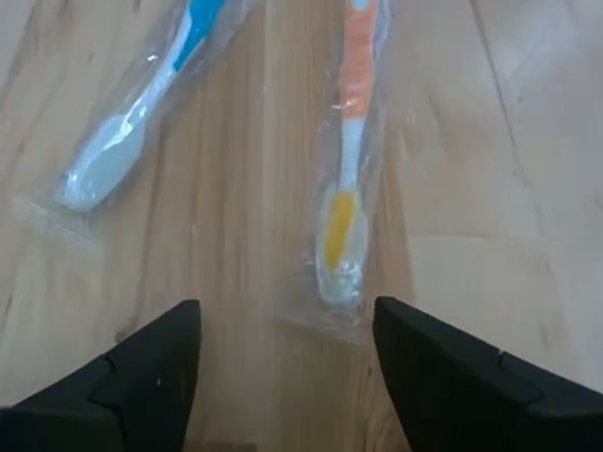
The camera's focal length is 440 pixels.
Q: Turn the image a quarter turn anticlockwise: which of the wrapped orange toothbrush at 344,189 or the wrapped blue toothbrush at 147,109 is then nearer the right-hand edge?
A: The wrapped orange toothbrush
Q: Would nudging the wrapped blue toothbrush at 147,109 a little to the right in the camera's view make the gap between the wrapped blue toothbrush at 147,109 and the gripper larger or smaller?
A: Smaller
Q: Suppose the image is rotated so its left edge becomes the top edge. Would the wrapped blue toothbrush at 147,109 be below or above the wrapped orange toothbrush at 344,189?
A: Above
